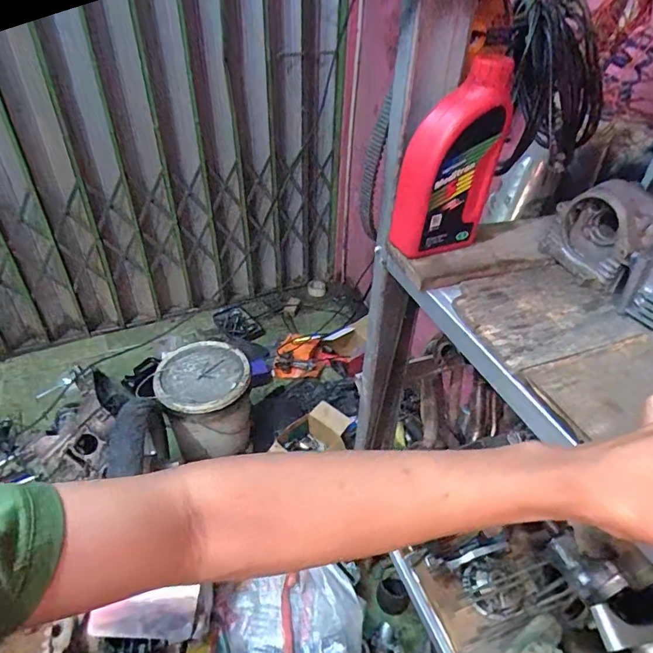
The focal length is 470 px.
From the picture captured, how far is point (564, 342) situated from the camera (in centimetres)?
50.5

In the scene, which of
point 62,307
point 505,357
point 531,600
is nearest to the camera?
point 505,357

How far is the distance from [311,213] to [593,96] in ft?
5.117

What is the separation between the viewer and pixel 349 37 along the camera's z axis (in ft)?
4.838

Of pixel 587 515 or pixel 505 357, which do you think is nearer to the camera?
pixel 587 515

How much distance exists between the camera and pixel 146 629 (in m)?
0.937

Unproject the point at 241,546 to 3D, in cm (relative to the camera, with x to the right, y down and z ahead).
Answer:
(-5.4, 14.0, 29.7)

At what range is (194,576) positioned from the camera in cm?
30.0

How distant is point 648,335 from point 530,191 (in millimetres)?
429

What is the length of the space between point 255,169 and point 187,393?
2.867 feet

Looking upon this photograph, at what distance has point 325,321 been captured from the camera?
195.0 centimetres

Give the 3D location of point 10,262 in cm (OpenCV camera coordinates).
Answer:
(-123.9, -25.1, 182.9)

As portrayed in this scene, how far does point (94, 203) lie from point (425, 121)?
5.587 ft

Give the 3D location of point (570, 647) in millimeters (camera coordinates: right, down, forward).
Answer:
(394, 518, 754)

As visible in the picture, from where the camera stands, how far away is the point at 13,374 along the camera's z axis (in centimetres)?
187.9

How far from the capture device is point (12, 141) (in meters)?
1.734

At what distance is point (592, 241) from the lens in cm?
59.1

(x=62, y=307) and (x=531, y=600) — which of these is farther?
(x=62, y=307)

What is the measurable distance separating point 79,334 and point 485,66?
2042mm

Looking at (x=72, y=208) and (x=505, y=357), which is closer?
(x=505, y=357)

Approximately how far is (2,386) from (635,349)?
2.111 metres

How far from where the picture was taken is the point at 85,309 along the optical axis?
2.045 metres

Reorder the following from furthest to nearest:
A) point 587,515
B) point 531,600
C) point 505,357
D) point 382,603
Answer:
1. point 382,603
2. point 531,600
3. point 505,357
4. point 587,515
